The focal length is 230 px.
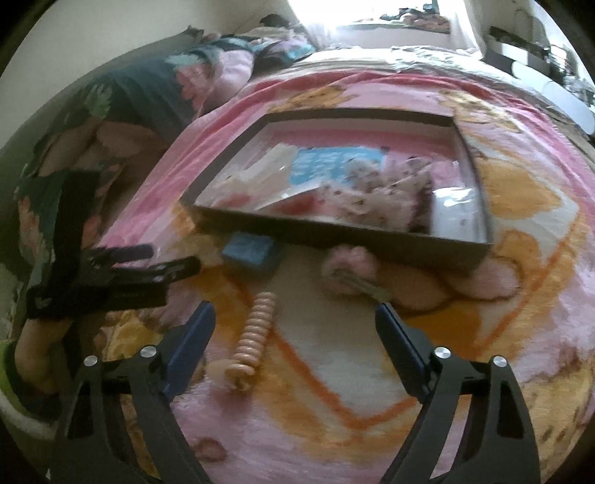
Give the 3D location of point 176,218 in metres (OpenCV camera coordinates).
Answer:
(-0.168, -0.037, 0.290)

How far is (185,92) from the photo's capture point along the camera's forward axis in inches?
16.47

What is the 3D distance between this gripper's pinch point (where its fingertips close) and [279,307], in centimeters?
4.2

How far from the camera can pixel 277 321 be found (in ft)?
0.524

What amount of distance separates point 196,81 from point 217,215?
1.556 ft

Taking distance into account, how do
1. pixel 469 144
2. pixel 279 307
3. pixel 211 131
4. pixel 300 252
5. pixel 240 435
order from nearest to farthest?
1. pixel 240 435
2. pixel 279 307
3. pixel 300 252
4. pixel 469 144
5. pixel 211 131

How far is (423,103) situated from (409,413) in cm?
48.8

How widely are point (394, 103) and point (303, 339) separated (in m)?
0.437

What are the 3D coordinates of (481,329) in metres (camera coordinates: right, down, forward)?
(0.132, 0.060, 0.113)

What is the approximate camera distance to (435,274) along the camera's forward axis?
0.152 m

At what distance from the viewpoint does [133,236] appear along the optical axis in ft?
0.973

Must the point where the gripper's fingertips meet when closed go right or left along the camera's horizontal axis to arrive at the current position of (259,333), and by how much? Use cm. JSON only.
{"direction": "left", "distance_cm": 2.5}

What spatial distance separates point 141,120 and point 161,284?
0.470 metres

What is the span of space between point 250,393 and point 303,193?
0.565ft

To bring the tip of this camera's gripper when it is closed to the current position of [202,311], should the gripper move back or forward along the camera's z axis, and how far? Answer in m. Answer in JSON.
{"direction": "back", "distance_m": 0.034}

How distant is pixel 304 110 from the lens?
0.317 meters

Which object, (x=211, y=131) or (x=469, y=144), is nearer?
(x=469, y=144)

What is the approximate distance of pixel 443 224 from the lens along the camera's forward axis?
159 millimetres

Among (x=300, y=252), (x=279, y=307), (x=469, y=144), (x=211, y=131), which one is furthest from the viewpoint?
(x=211, y=131)

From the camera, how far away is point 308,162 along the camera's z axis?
0.890 ft

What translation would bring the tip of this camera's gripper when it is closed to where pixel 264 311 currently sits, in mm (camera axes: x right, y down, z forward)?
(-23, 10, 26)

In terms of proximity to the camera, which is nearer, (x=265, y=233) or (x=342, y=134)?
(x=265, y=233)

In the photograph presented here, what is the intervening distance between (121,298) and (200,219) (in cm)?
13.7

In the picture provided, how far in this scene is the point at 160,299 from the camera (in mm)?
134

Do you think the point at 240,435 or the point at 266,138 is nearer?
the point at 240,435

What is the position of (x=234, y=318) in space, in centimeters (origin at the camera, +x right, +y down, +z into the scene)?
(-4.8, 5.7, 16.8)

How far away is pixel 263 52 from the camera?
906 mm
